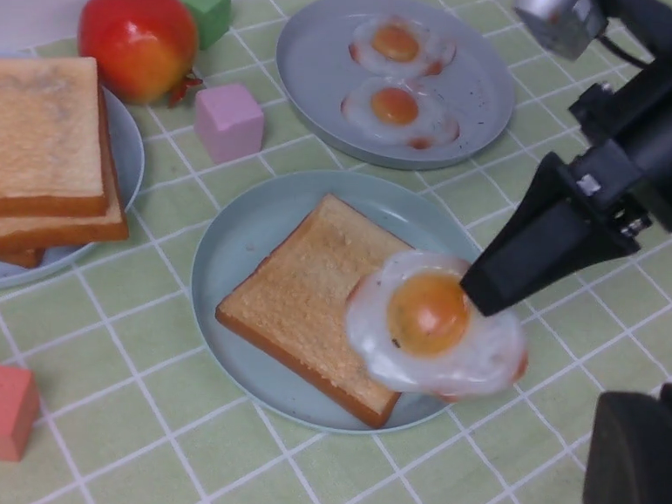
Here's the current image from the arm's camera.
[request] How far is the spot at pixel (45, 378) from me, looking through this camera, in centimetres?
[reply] 43.5 centimetres.
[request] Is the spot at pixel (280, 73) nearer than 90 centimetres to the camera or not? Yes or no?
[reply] Yes.
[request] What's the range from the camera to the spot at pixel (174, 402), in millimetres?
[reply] 441 millimetres.
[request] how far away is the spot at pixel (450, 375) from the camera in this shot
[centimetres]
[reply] 37.6 centimetres.
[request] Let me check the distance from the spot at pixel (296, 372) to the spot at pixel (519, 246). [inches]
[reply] 6.8 inches.
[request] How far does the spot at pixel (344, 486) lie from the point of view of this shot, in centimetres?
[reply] 43.0 centimetres.
